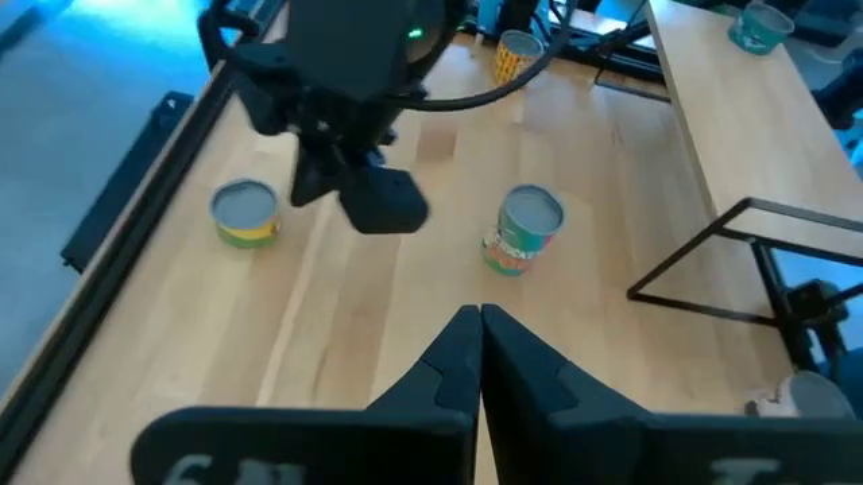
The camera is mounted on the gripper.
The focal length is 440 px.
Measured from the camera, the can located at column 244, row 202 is 43.6 centimetres away.
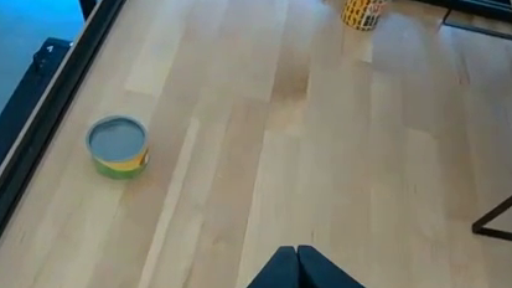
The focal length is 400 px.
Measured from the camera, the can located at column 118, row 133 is 44.7 centimetres away.
